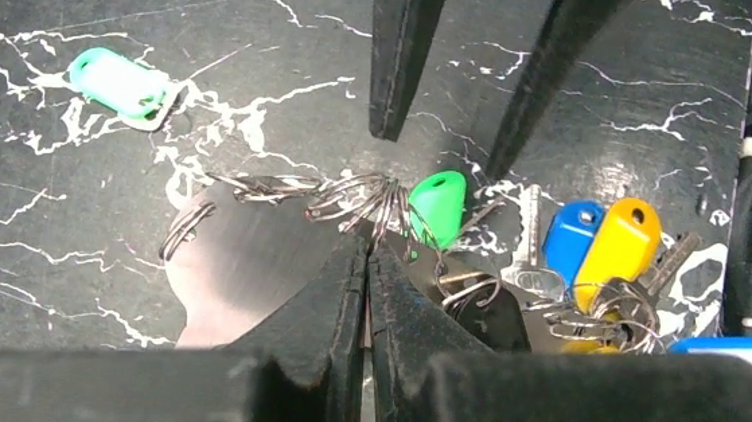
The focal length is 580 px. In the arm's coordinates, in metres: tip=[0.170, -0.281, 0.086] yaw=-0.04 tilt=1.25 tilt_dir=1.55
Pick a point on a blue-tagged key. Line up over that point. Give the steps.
Blue-tagged key: pixel (577, 219)
Going straight down, the gripper lands at: (383, 297)
Error right in the image ≈ 0.072 m
Error up in the image ≈ 0.026 m
Image right, in the arm's axes = (cos(yaw), sin(yaw)) = (cos(-0.04), sin(-0.04)) = (0.999, -0.040)
Image up, in the arm's axes = (-sin(yaw), cos(yaw)) = (0.040, 0.999)
Move = error right · image right + error up · image up = 0.072 · (0.999, -0.040) + 0.026 · (0.040, 0.999) = (0.073, 0.023) m
Target = tip + move = (0.170, -0.281) + (0.073, 0.023) = (0.243, -0.258) m
Length of the move = √(0.073² + 0.023²) = 0.077 m
Lined up already (within 0.02 m)? 0.077 ≥ 0.02, so no
